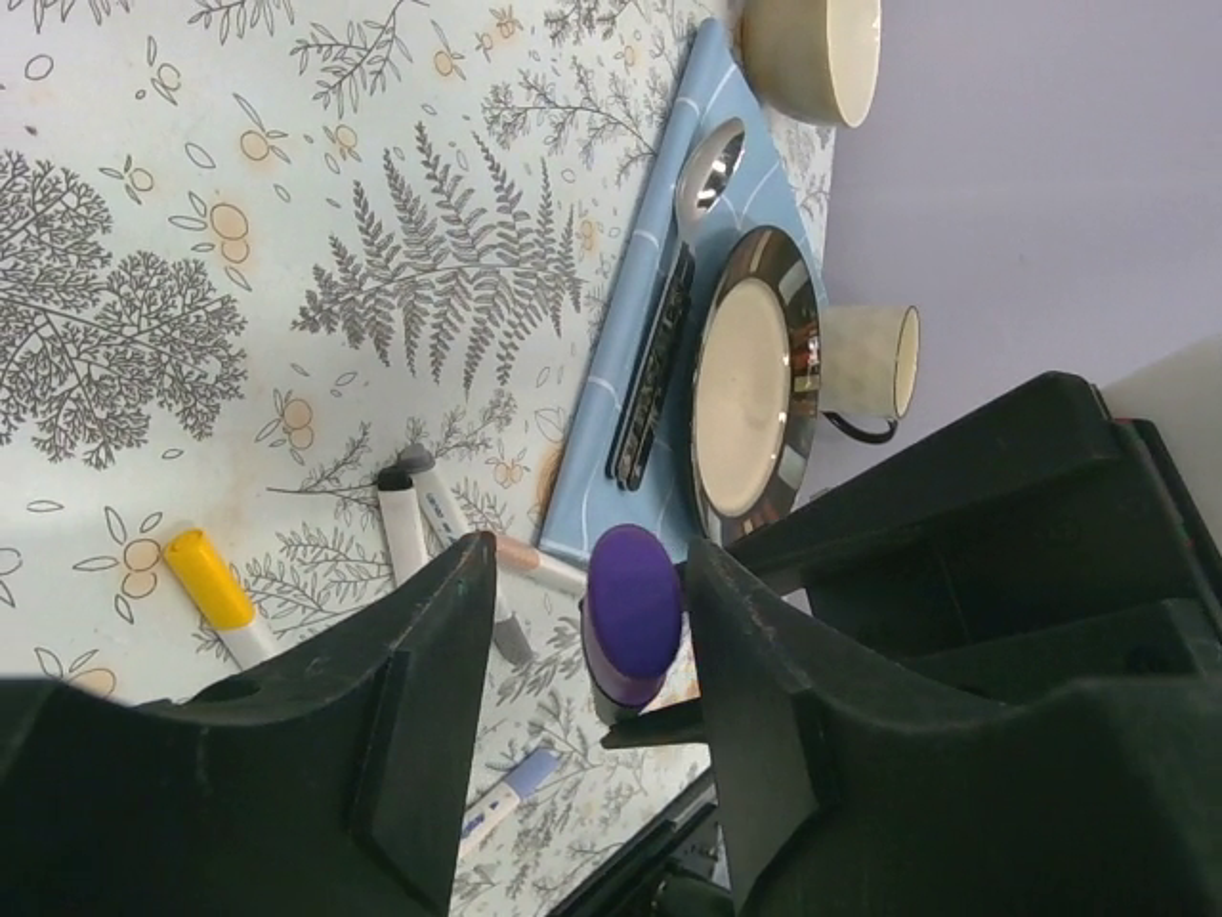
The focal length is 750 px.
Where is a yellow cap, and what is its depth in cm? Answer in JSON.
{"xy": [193, 558], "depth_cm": 20.7}
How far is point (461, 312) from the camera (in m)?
0.293
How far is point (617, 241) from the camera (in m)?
0.379
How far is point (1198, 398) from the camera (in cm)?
15.1
